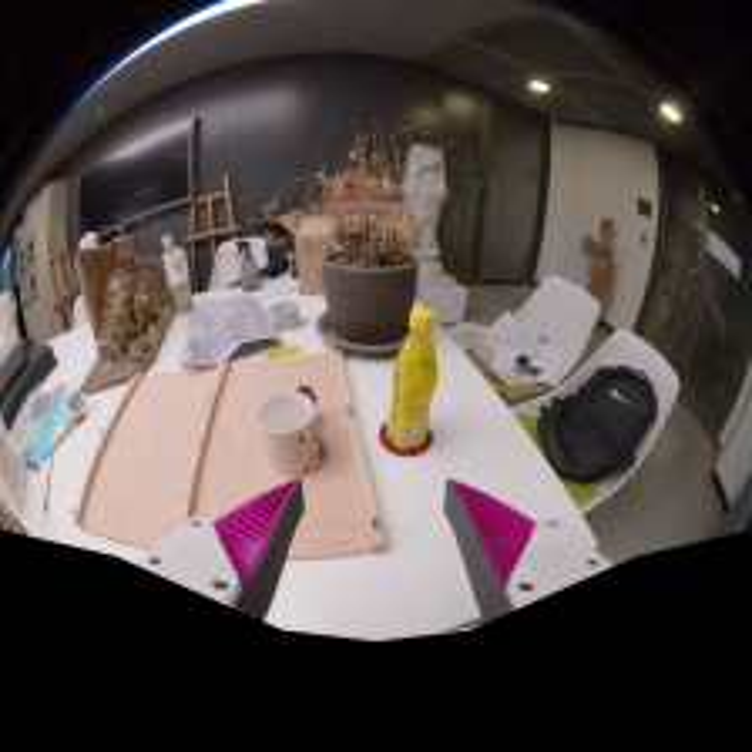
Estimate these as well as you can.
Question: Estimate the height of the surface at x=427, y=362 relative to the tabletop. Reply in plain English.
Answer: Measured up from the tabletop, the surface at x=427, y=362 is at 6.7in.

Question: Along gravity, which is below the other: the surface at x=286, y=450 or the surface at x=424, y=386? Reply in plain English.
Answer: Of the surface at x=286, y=450 and the surface at x=424, y=386, the surface at x=286, y=450 is lower.

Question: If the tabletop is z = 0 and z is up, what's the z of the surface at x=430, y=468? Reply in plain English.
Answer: The surface at x=430, y=468 is 0.0in above the tabletop.

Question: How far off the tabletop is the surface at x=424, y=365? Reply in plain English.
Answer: The surface at x=424, y=365 is 6.6in above the tabletop.

